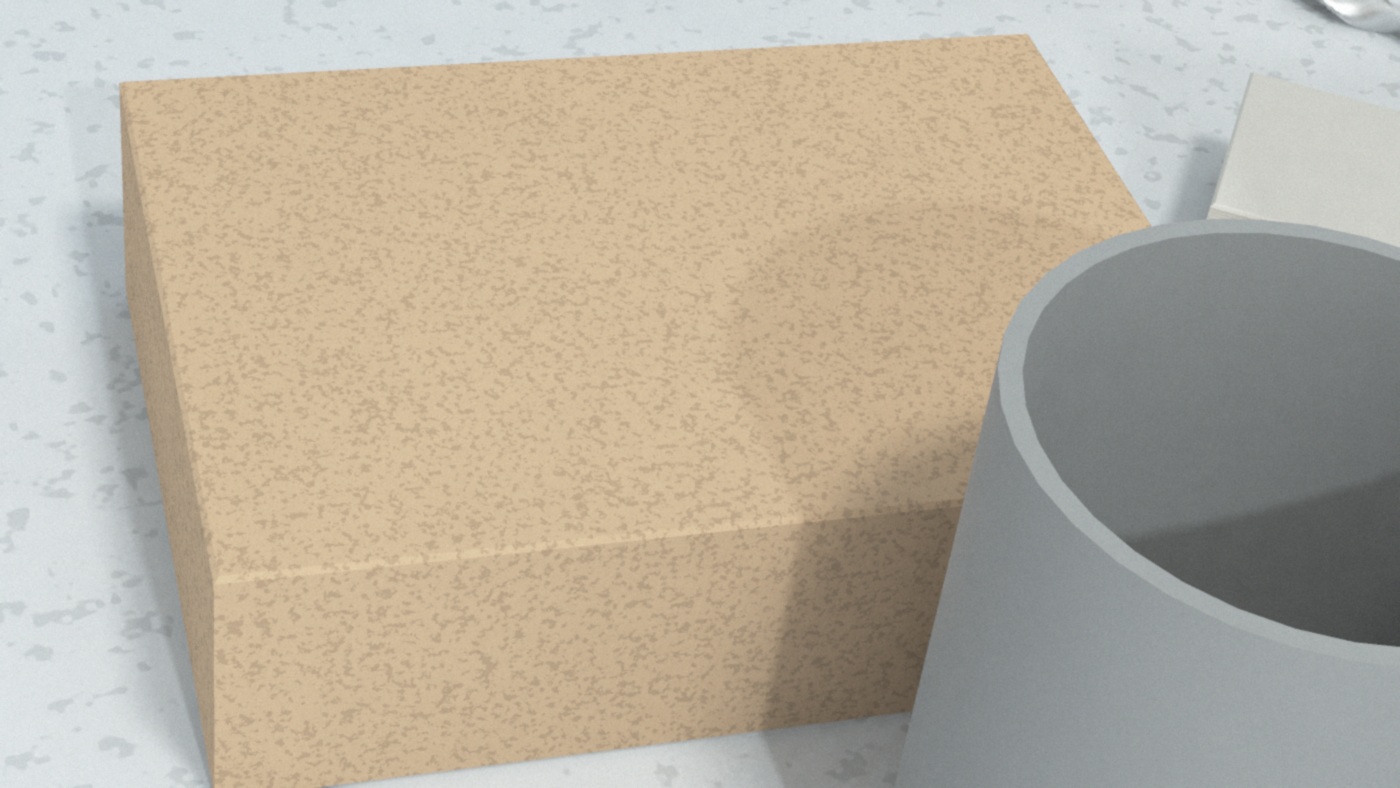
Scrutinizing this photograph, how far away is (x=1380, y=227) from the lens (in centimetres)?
49.2

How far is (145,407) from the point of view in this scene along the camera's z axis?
17.85 inches

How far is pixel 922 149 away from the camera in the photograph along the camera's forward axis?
0.459m

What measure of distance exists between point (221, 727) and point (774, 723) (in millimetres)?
86

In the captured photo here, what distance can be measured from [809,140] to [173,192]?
109 mm

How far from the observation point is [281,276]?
1.350 ft

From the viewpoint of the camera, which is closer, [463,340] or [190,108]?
[463,340]

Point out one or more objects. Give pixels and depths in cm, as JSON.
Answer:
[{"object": "box", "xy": [579, 384], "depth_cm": 40.0}]

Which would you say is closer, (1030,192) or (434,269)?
(434,269)

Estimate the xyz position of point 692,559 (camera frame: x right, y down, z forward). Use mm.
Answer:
(-1, 24, 382)

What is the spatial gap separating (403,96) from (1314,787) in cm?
21.6

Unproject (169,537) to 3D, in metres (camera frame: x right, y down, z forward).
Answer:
(-0.086, 0.023, 0.428)

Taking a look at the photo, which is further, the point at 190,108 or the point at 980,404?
the point at 190,108

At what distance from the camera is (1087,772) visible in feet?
1.031

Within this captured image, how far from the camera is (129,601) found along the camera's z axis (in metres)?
0.418

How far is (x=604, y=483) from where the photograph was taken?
383 millimetres

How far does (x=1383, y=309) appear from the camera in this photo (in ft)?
1.154

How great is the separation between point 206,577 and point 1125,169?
0.245 metres
